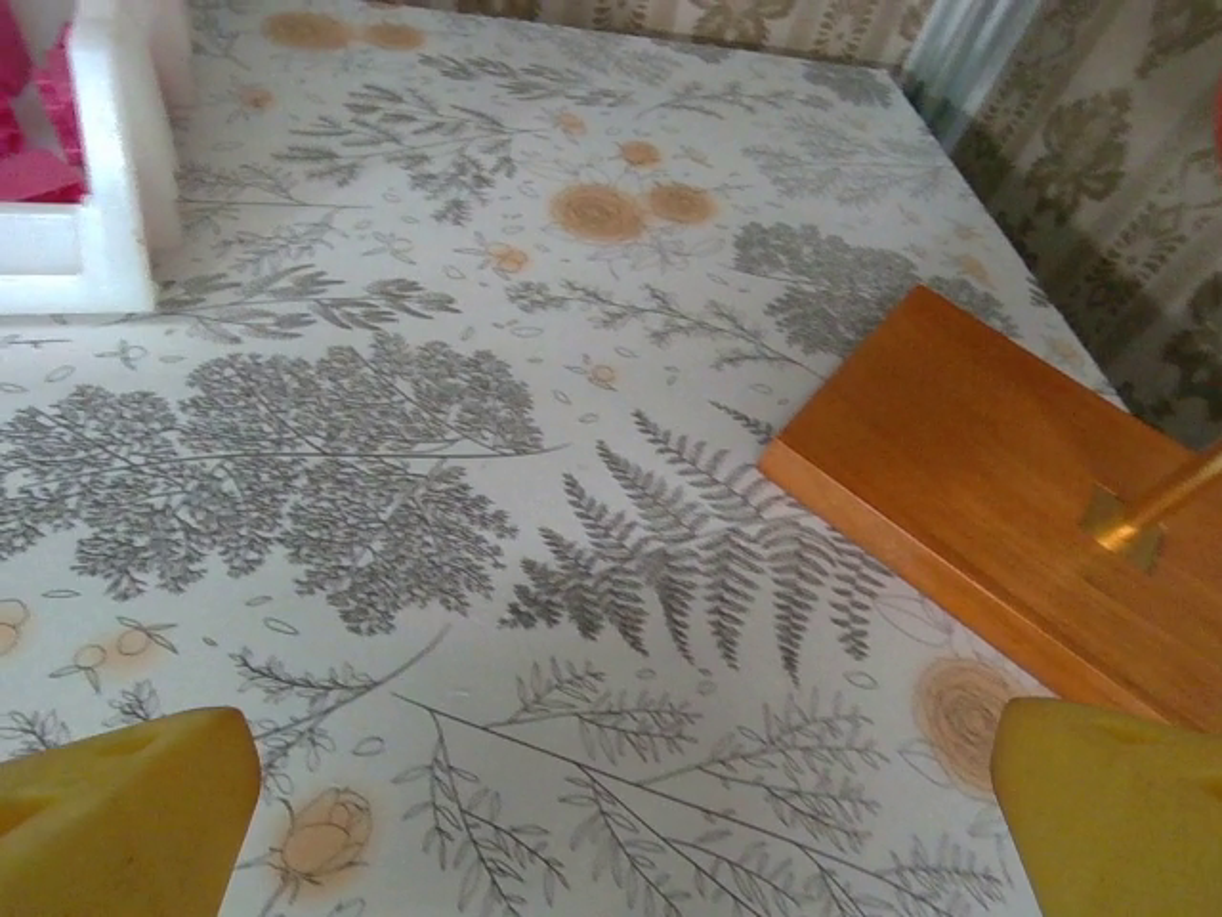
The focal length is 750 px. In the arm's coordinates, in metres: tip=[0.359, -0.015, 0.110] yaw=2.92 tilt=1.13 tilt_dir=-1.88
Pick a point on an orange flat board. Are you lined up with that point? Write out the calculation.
Orange flat board: at (1012, 497)
Spot straight below the gripper: (544, 881)
Gap right in the image ≈ 0.146 m
Gap up in the image ≈ 0.110 m
Image right, in the arm's axes = (cos(yaw), sin(yaw)) = (cos(2.92), sin(2.92)) = (-0.976, 0.220)
Image up, in the arm's axes = (-sin(yaw), cos(yaw)) = (-0.220, -0.976)
Move = gap right × image right + gap up × image up = 0.146 × (-0.976, 0.220) + 0.110 × (-0.220, -0.976) = (-0.167, -0.075) m
Goal = tip + move = (0.359, -0.015) + (-0.167, -0.075) = (0.192, -0.090) m
Distance to move = √((-0.167)² + (-0.075)²) = 0.183 m
Lined up (within 0.02 m)? 0.183 ≥ 0.02, so no
